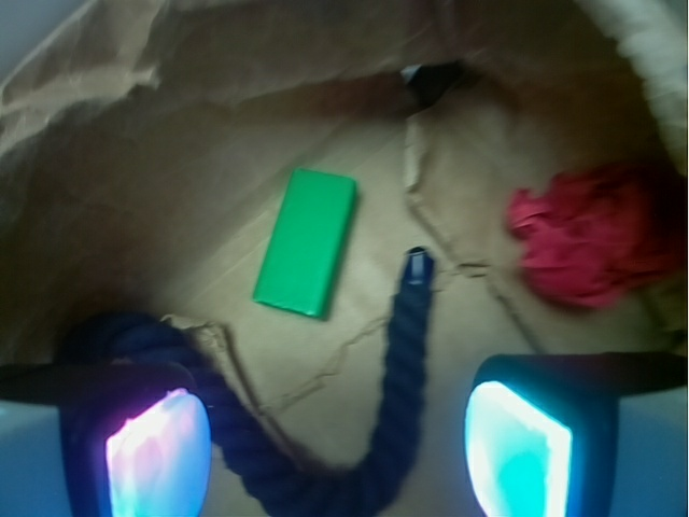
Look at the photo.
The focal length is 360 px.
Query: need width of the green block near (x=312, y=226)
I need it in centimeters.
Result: I'd put it at 2.9 cm.
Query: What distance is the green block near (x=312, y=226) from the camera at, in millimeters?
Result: I'd estimate 147 mm.
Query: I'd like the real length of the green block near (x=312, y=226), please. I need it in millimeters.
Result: It comes to about 59 mm.
